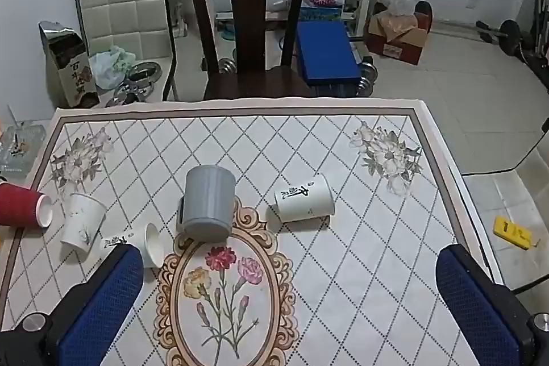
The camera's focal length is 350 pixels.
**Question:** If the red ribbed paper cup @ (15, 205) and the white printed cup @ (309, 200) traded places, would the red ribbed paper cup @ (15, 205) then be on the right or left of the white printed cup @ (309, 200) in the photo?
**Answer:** right

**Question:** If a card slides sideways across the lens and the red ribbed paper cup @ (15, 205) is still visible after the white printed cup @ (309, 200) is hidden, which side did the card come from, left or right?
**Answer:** right

